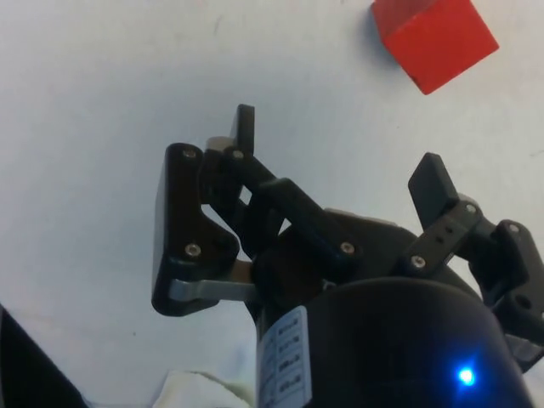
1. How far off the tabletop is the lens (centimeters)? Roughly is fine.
The lens's height over the tabletop is 33 cm.
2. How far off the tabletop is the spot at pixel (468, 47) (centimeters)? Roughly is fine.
Relative to the tabletop, the height of the spot at pixel (468, 47) is 5 cm.
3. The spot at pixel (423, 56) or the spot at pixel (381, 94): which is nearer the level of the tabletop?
The one that's lower is the spot at pixel (381, 94).
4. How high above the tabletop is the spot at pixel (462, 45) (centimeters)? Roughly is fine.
Relative to the tabletop, the height of the spot at pixel (462, 45) is 5 cm.
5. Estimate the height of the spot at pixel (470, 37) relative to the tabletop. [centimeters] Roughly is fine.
Measured up from the tabletop, the spot at pixel (470, 37) is at 5 cm.
